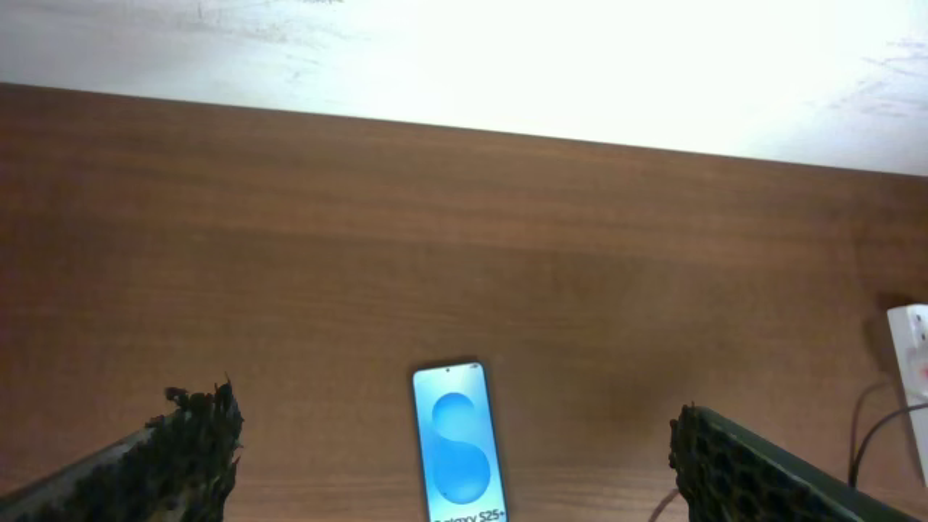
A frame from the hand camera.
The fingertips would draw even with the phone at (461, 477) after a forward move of 24.3cm.
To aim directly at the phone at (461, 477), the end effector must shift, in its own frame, down.
